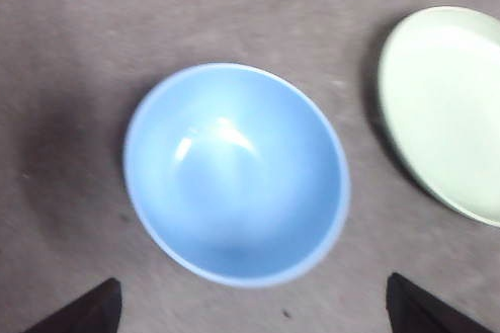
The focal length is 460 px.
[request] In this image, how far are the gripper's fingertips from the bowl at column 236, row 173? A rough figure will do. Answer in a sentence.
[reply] The bowl at column 236, row 173 is located 21 centimetres from the end effector's fingertips.
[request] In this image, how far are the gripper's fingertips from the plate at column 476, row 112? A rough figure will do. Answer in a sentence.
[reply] The plate at column 476, row 112 is located 37 centimetres from the end effector's fingertips.
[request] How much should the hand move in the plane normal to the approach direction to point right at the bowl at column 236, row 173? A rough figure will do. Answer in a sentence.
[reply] Aligning the claw with the bowl at column 236, row 173 in the gripper frame takes 1 centimetre left and 4 centimetres down.
